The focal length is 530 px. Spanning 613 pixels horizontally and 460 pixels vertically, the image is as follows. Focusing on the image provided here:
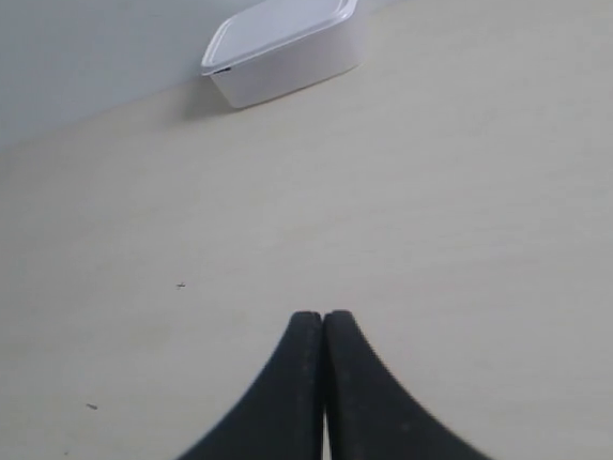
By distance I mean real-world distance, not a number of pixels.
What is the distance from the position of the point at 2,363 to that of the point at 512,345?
0.43 meters

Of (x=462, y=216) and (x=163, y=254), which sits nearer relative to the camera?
(x=462, y=216)

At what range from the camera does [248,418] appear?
77 millimetres

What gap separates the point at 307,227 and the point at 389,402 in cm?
33.7

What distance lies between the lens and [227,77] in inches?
22.43

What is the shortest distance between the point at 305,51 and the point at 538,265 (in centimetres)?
33.6

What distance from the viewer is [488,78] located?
1.433ft

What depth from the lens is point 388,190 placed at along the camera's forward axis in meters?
0.40

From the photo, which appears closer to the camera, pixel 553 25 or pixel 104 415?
pixel 104 415

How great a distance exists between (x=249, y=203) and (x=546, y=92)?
10.18 inches

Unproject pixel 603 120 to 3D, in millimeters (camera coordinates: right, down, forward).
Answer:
(200, -74, 351)

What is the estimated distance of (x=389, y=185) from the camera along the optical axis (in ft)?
1.33

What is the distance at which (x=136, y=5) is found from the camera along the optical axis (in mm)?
677

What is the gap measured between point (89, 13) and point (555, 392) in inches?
27.57

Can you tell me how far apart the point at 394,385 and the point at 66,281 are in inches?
19.88

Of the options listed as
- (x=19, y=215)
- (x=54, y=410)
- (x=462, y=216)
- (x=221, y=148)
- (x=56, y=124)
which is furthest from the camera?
(x=56, y=124)

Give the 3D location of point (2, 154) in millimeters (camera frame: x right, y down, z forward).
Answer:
(-509, -127, 897)

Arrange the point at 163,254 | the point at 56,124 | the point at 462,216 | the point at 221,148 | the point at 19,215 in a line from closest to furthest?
1. the point at 462,216
2. the point at 163,254
3. the point at 221,148
4. the point at 19,215
5. the point at 56,124

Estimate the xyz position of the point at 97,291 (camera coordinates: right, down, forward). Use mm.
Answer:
(-190, 56, 490)

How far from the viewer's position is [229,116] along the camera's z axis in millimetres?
612

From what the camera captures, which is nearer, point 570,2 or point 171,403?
point 171,403

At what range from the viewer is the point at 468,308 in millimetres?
304

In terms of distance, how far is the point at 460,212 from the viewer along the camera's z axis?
35.4cm
